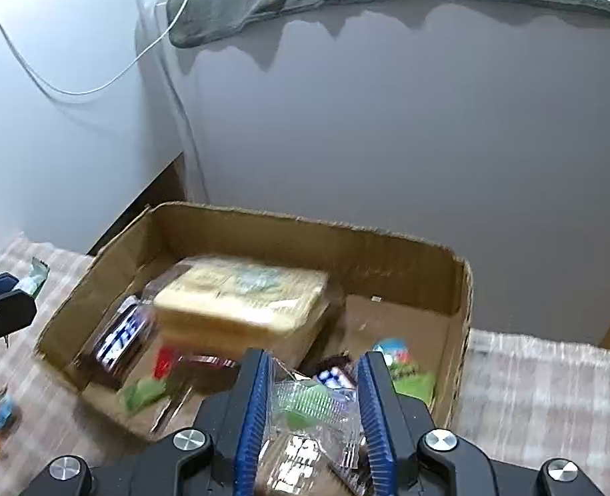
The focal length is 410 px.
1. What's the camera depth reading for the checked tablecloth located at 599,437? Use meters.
Around 0.188 m.
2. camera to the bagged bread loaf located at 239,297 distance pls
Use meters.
Around 0.245 m.
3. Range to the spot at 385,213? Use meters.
Around 0.740 m.
